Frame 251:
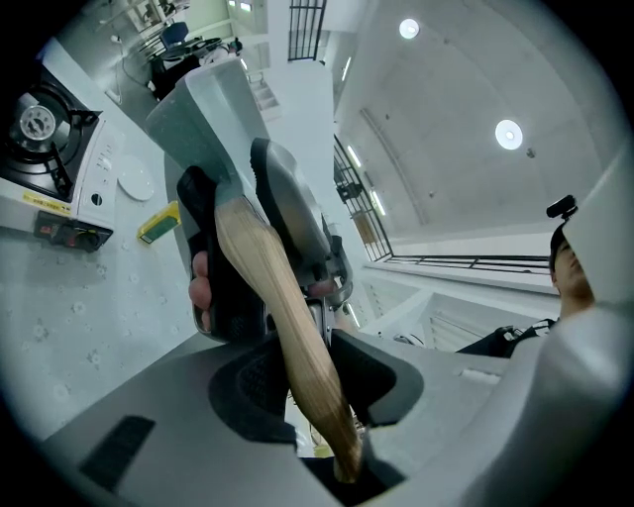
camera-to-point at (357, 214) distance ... 14 feet
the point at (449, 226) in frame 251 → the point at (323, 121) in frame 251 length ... 16 feet
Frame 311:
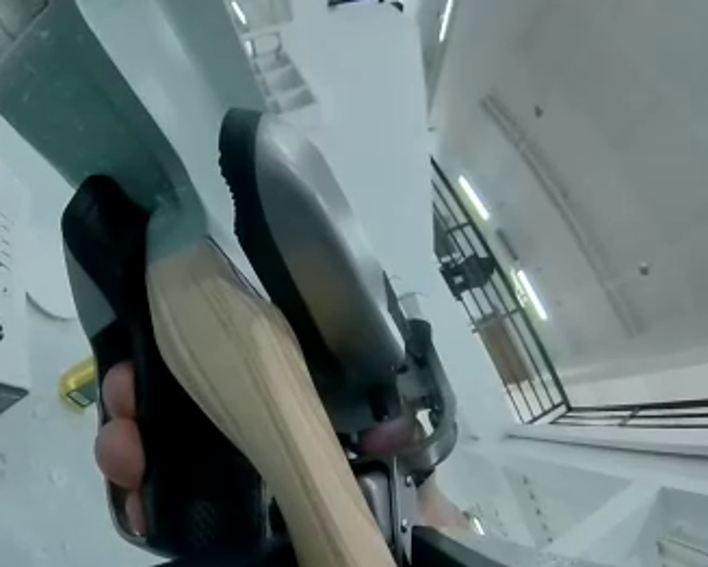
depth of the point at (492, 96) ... 19 feet
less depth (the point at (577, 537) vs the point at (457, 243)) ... the point at (577, 537)
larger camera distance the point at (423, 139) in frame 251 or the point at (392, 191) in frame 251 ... the point at (392, 191) in frame 251
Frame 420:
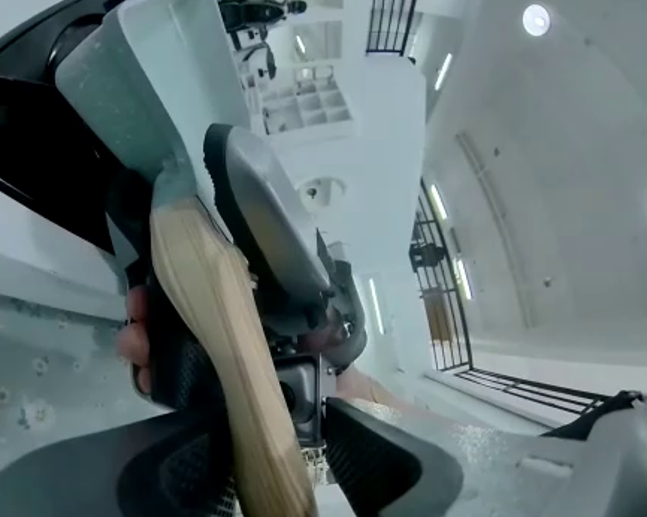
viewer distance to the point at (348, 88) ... 10 feet
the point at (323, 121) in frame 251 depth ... 7 feet
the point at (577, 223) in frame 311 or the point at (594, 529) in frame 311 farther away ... the point at (577, 223) in frame 311
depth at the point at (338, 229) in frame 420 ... 9 feet
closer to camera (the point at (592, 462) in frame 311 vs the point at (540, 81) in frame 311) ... the point at (592, 462) in frame 311
